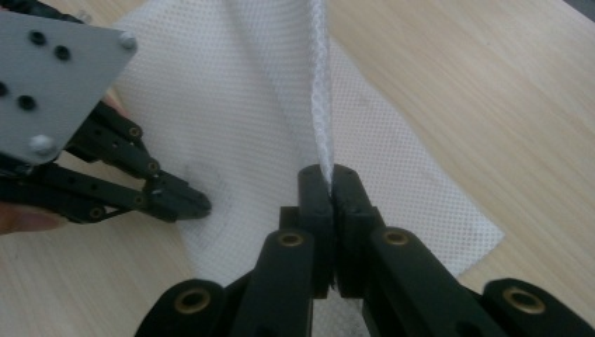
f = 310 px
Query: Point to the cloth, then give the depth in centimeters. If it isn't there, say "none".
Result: (393, 162), 24.5 cm
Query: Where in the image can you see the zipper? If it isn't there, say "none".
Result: none
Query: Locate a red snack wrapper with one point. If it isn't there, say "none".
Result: none
